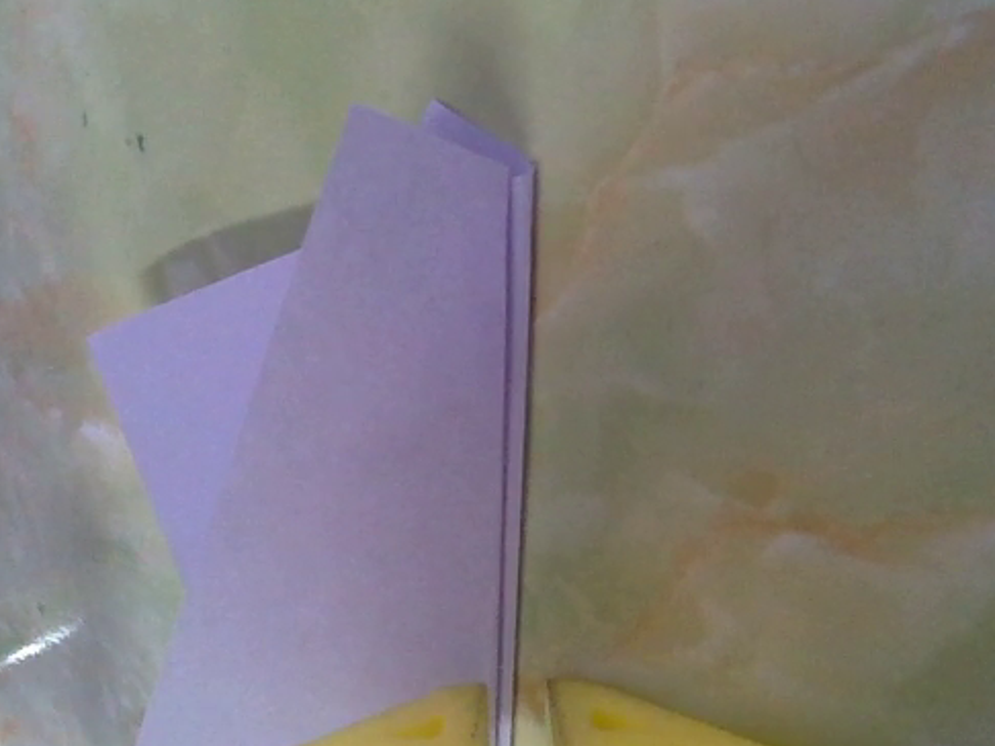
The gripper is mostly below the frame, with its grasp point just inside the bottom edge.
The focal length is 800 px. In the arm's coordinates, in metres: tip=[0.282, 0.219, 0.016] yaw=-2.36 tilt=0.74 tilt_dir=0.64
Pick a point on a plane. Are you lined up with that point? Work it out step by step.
Plane: pixel (373, 527)
Going straight down, the gripper lands at: (528, 707)
Error right in the image ≈ -0.014 m
Error up in the image ≈ 0.023 m
Image right, in the arm's axes = (cos(yaw), sin(yaw)) = (cos(-2.36), sin(-2.36)) = (-0.710, -0.704)
Image up, in the arm's axes = (-sin(yaw), cos(yaw)) = (0.704, -0.710)
Move = error right × image right + error up × image up = -0.014 × (-0.710, -0.704) + 0.023 × (0.704, -0.710) = (0.026, -0.006) m
Goal = tip + move = (0.282, 0.219) + (0.026, -0.006) = (0.308, 0.213) m
Distance to move = √(0.026² + (-0.006)²) = 0.027 m
Lined up (within 0.02 m)? 0.027 ≥ 0.02, so no
